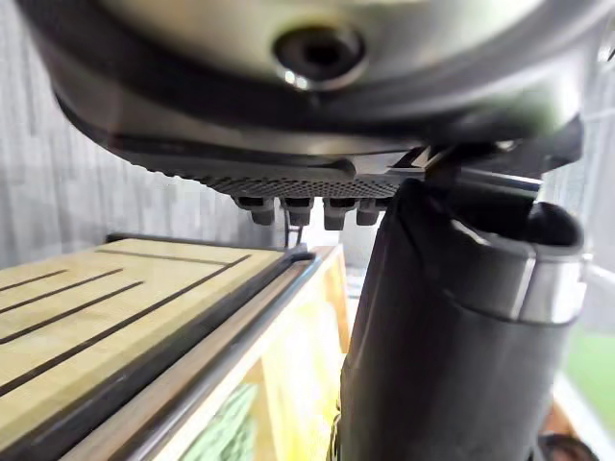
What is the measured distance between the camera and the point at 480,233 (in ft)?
0.171

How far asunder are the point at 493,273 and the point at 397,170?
0.105 feet

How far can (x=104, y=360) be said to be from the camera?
29.6 cm

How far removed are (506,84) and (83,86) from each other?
6.8cm

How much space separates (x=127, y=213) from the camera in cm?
87.5

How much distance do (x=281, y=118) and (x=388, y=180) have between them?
35mm

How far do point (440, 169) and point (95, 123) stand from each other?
6.8 centimetres

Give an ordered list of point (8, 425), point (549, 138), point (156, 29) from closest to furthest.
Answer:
1. point (156, 29)
2. point (549, 138)
3. point (8, 425)

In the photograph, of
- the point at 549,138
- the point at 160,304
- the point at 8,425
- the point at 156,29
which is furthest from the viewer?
the point at 160,304

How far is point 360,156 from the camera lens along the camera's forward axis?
60 millimetres

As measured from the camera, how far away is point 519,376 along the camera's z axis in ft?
0.180

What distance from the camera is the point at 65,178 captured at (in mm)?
737

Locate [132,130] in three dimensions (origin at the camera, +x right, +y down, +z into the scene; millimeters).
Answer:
(-35, -21, 53)

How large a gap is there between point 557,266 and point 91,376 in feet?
1.201

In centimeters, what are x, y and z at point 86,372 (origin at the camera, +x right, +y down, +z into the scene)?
(-22.7, 12.4, 28.0)

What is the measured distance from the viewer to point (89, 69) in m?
0.045

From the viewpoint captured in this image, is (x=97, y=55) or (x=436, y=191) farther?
(x=436, y=191)

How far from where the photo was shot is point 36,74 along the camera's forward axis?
0.654m

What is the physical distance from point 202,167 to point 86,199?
0.945m

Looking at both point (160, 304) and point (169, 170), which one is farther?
point (160, 304)

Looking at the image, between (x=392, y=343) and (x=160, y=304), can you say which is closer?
(x=392, y=343)

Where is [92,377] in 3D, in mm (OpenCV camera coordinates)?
(-216, 126, 274)

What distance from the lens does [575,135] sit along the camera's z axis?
62 mm
